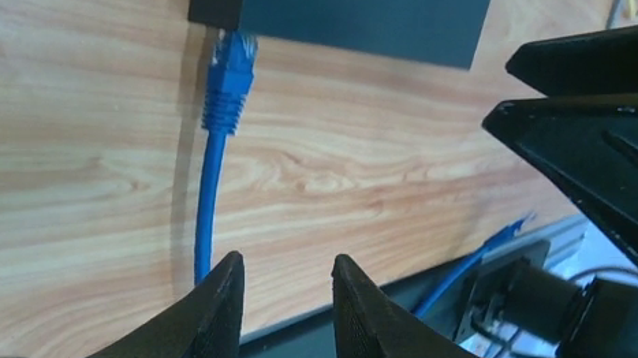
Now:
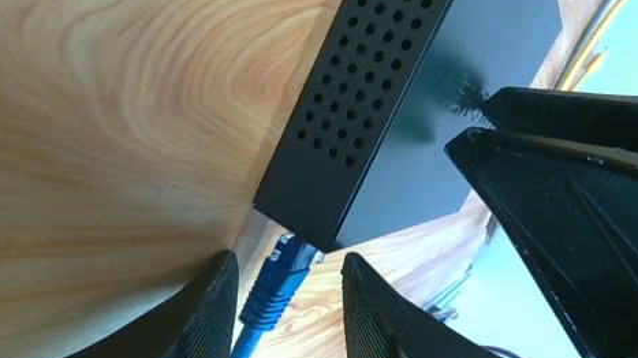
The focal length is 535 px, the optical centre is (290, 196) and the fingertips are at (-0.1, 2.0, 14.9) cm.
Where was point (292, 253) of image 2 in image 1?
[226, 51]
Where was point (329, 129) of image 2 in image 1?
out of view
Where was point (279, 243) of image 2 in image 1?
[218, 51]
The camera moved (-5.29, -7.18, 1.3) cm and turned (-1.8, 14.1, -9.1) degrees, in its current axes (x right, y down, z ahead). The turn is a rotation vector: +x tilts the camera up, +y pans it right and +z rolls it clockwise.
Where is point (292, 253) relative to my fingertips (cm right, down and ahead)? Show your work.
Same point in image 1: (226, 51)
Lens distortion: small
Without the rotation = (226, 51) rotated by (1.8, -14.1, 9.1) degrees = (112, 4)
Parallax in y = 4 − 253 = -249 px
Pixels from centre = 4 − 196 = -192 px
Depth = (focal length × move down − pixels from centre × move ahead) / parallax = (535 × (-7.18) − (-192) × 1.3) / (-249) = (-3841.3 − (-249.6)) / (-249) = -3591.7 / (-249) = 14.4 cm
Right of the camera = (x − centre x) × depth / focal length = (292 − 290) × 14.4 / 535 = 0.1 cm
Down from the camera = (y − centre y) × depth / focal length = (253 − 196) × 14.4 / 535 = 1.5 cm
Offset = (right, down, depth) − fingertips = (0.1, 1.5, 14.4) − (-0.1, 2.0, 14.9) = (0.2, -0.5, -0.5) cm
Is that point where the fingertips would close? yes
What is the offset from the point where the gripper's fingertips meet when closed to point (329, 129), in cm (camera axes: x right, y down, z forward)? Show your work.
Same point in image 1: out of view, so can't triangulate
Depth by eye ≈ 13.1 cm
Right of the camera = (x − centre x) × depth / focal length = (329 − 290) × 13.1 / 535 = 1.0 cm
Down from the camera = (y − centre y) × depth / focal length = (129 − 196) × 13.1 / 535 = -1.6 cm
Offset = (right, down, depth) − fingertips = (1.0, -1.6, 13.1) − (-0.1, 2.0, 14.9) = (1.1, -3.6, -1.8) cm
Is that point where the fingertips would close? no
